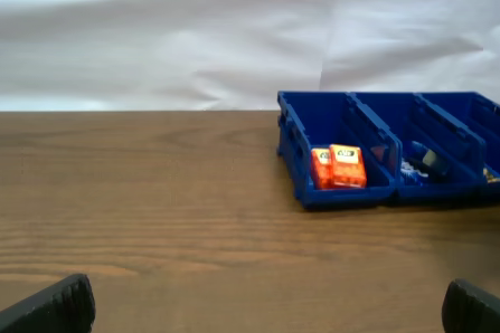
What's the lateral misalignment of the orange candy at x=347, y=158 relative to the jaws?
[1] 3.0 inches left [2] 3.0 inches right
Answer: [2]
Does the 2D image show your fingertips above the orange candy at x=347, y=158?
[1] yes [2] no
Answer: [2]
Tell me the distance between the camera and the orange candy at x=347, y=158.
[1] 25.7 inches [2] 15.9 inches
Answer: [2]
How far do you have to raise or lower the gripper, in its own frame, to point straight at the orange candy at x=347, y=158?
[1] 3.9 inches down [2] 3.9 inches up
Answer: [1]
